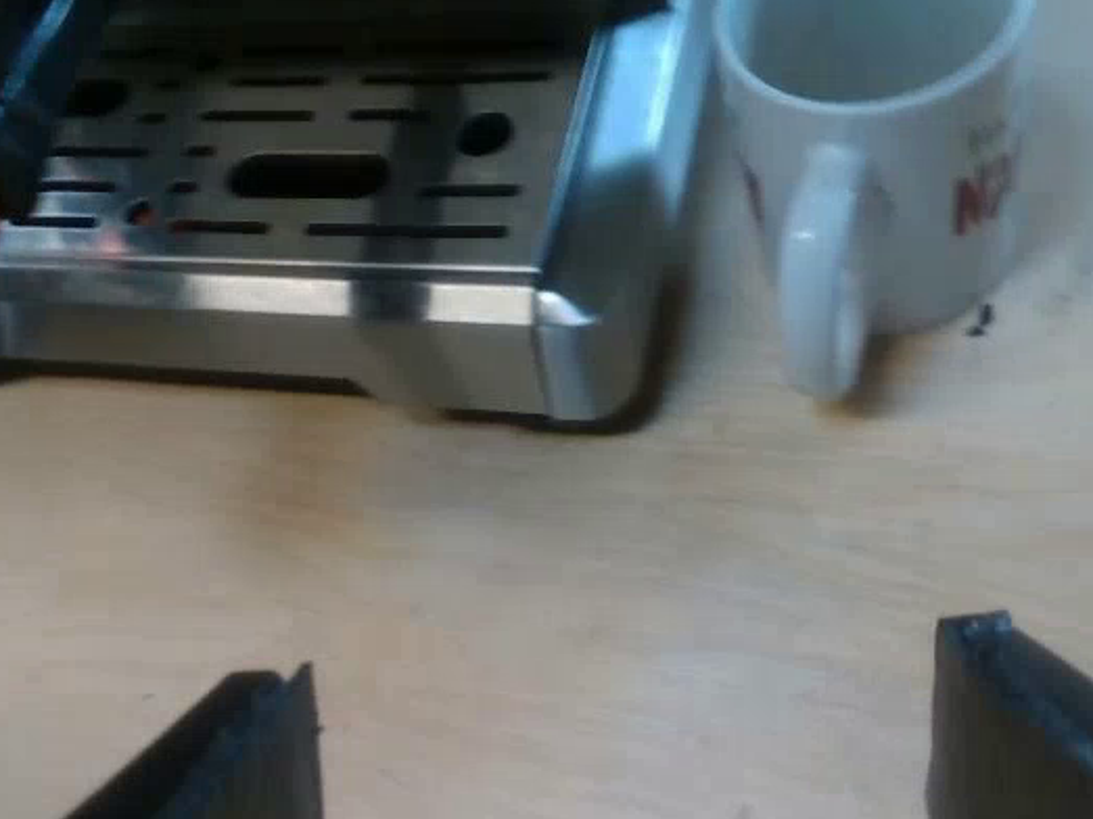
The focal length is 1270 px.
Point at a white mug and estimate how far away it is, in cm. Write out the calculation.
Position in the image: (876, 124)
Edges: (740, 162), (1018, 162)
Size in the image = 1018 - 740 = 278 px
True size ~ 7.6 cm
Depth = focal length * true size / size in the image = 1270 * 7.6 / 278 = 34.7 cm
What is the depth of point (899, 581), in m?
0.35
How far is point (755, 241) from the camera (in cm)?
42.8
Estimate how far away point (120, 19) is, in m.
0.47
